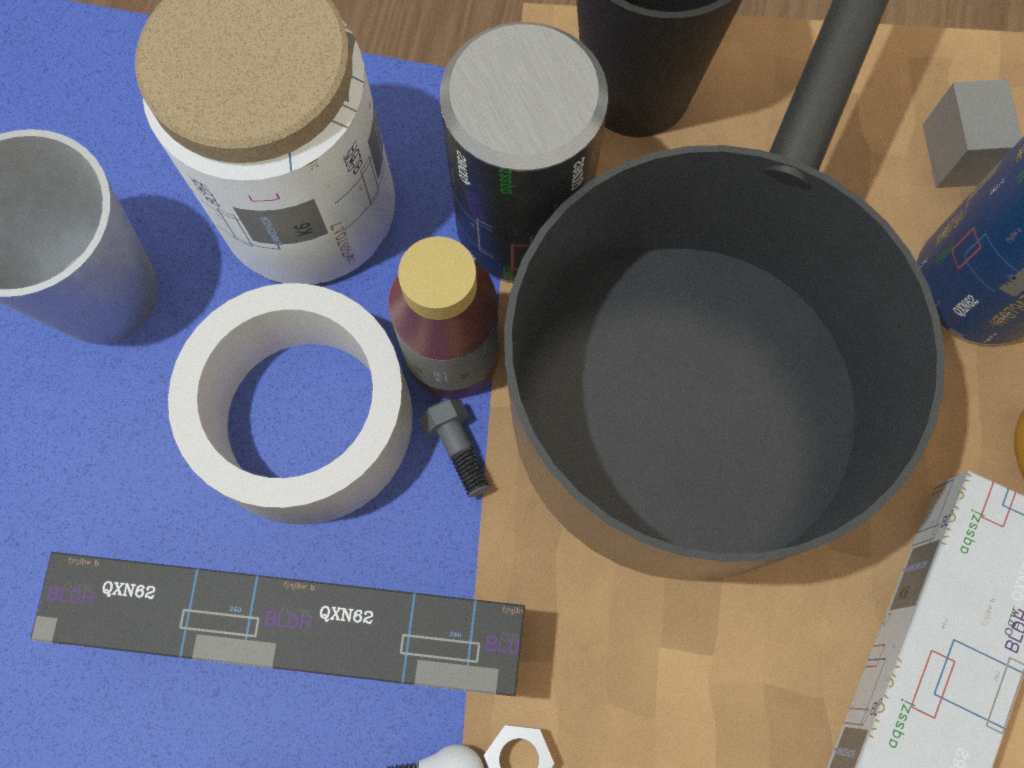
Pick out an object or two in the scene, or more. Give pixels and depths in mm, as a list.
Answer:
- block (971, 131): 481 mm
- bolt (456, 442): 463 mm

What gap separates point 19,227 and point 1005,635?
464mm

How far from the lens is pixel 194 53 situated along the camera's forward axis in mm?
386

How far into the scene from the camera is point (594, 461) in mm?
472

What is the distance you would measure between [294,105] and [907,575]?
32.7 centimetres

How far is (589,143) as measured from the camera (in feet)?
1.287

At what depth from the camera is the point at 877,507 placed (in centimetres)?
37.4

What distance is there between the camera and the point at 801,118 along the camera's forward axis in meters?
0.417

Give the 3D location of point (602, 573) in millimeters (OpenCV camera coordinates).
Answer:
(41, 86, 461)

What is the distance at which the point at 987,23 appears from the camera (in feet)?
4.329

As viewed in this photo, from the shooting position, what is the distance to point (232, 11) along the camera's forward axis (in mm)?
392

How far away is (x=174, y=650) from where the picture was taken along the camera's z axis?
410mm

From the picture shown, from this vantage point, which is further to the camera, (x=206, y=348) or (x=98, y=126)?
(x=98, y=126)

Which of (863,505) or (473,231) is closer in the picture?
(863,505)

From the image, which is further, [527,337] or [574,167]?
[527,337]

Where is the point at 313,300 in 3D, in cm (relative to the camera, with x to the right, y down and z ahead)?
(-8.8, -3.7, 45.0)

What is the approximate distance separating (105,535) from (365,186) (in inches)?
7.91

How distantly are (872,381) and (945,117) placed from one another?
146mm
